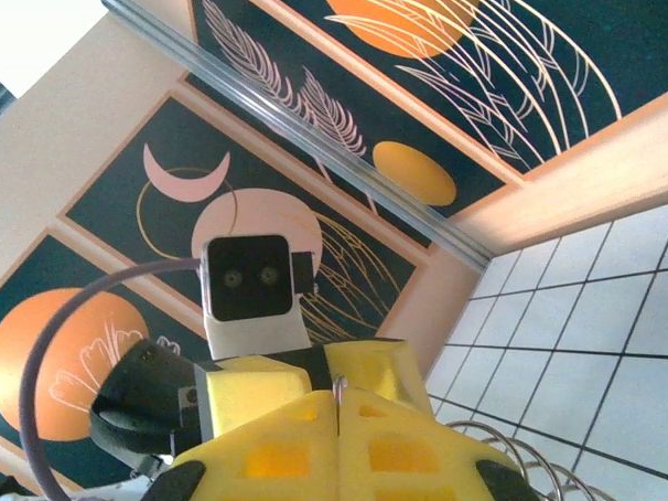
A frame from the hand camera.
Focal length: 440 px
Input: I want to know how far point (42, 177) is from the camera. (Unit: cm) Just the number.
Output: 78.9
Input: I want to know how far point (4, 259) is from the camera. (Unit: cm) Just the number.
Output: 75.2
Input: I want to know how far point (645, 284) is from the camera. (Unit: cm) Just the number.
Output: 46.1
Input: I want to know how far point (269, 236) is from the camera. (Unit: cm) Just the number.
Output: 22.0
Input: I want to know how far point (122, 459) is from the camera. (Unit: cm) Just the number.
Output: 26.7
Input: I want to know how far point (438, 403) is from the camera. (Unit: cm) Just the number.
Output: 70.5
